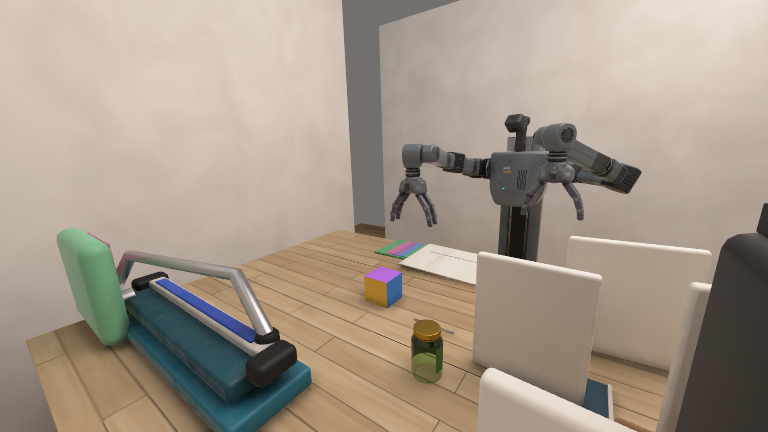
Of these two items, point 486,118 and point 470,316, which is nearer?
point 470,316

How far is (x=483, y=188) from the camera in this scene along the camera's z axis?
286.2 centimetres

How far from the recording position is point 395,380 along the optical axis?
0.710 meters

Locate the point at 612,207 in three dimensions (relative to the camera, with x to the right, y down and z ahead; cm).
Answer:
(180.0, -6.7, 231.0)

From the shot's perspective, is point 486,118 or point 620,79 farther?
point 486,118

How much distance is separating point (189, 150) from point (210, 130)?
0.544 feet

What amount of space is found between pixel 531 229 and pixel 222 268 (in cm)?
170.0

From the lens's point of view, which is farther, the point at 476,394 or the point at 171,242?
the point at 171,242

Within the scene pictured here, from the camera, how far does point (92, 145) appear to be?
4.212 feet

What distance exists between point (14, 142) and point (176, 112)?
1.916 feet

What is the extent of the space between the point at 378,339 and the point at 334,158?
1.873 m

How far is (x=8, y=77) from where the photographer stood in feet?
3.555

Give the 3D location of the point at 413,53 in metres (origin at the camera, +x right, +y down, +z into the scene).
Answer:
(0.300, -1.655, 2.986)

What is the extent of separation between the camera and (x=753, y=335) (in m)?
0.230

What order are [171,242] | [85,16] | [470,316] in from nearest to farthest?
1. [470,316]
2. [85,16]
3. [171,242]

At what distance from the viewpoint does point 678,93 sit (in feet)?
6.482

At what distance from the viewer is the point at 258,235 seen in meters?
1.984

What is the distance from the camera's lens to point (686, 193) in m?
2.054

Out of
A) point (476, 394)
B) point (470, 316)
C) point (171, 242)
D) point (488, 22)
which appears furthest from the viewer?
point (488, 22)

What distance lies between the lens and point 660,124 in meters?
2.057

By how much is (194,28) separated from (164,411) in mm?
1760

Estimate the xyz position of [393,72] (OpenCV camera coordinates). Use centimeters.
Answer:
(10.2, -154.6, 316.0)

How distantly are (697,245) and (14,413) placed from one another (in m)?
3.864
